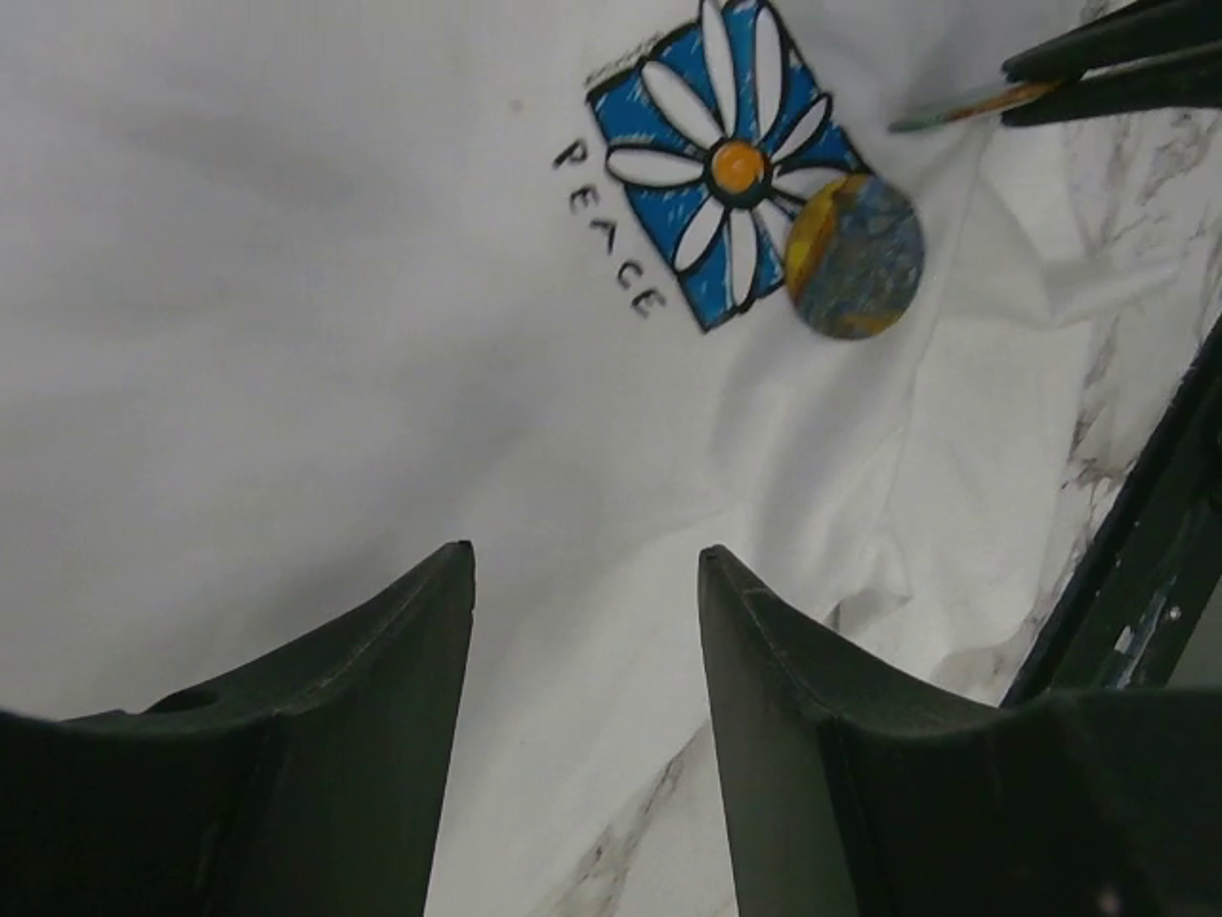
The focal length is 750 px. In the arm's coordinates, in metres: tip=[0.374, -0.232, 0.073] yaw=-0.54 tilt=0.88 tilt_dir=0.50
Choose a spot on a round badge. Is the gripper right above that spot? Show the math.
Round badge: at (854, 256)
Going straight down, the gripper lands at: (485, 515)
Gap right in the picture ≈ 0.119 m
Gap up in the picture ≈ 0.071 m
Picture right, in the arm's axes = (cos(yaw), sin(yaw)) = (cos(-0.54), sin(-0.54)) = (0.858, -0.514)
Picture up, in the arm's axes = (-sin(yaw), cos(yaw)) = (0.514, 0.858)
Move = gap right × picture right + gap up × picture up = 0.119 × (0.858, -0.514) + 0.071 × (0.514, 0.858) = (0.139, 0.000) m
Goal = tip + move = (0.374, -0.232) + (0.139, 0.000) = (0.513, -0.232) m
Length of the move = √(0.139² + 0.000²) = 0.139 m
Lined up (within 0.02 m)? 0.139 ≥ 0.02, so no
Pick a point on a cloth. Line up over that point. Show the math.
Cloth: at (358, 297)
Going straight down, the gripper lands at: (485, 515)
Gap right in the picture ≈ -0.029 m
Gap up in the picture ≈ 0.055 m
Picture right, in the arm's axes = (cos(yaw), sin(yaw)) = (cos(-0.54), sin(-0.54)) = (0.858, -0.514)
Picture up, in the arm's axes = (-sin(yaw), cos(yaw)) = (0.514, 0.858)
Move = gap right × picture right + gap up × picture up = -0.029 × (0.858, -0.514) + 0.055 × (0.514, 0.858) = (0.003, 0.062) m
Goal = tip + move = (0.374, -0.232) + (0.003, 0.062) = (0.377, -0.170) m
Length of the move = √(0.003² + 0.062²) = 0.062 m
Lined up to begin with (within 0.02 m)? 0.062 ≥ 0.02, so no
